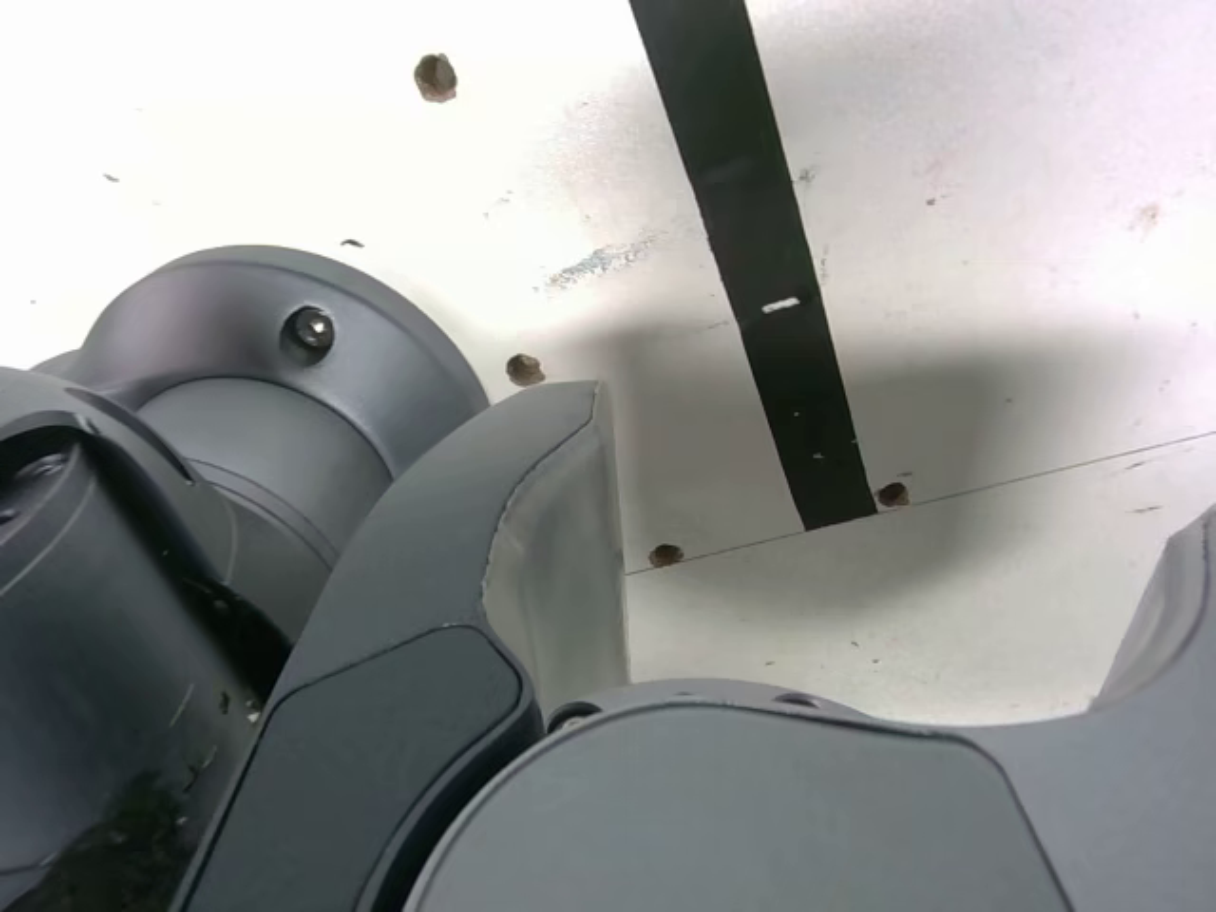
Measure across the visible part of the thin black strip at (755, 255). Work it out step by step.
Physical size ~ 2.0 cm
Edge pixels: (718, 268), (807, 239)
Size in the image = sqrt((807 - 718)**2 + (268 - 239)**2) = 94 px
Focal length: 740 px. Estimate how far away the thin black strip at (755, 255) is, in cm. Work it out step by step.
Depth = focal length * physical size / size in the image = 740 * 2.0 / 94 = 15.7 cm
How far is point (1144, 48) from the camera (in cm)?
13.7
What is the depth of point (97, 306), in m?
0.18
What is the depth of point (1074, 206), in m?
0.15
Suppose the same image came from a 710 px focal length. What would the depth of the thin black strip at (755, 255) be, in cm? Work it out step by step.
Depth = focal length * physical size / size in the image = 710 * 2.0 / 94 = 15.1 cm
